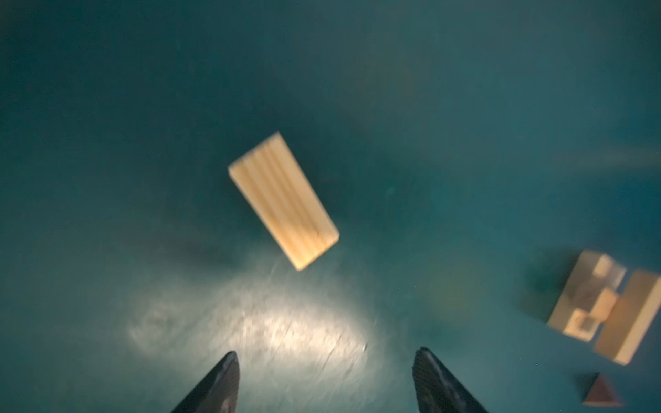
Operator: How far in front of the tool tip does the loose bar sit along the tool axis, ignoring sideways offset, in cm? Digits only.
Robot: 4.9
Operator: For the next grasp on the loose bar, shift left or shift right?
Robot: left
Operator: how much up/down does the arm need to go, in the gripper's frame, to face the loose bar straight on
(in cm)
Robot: up: 4.7
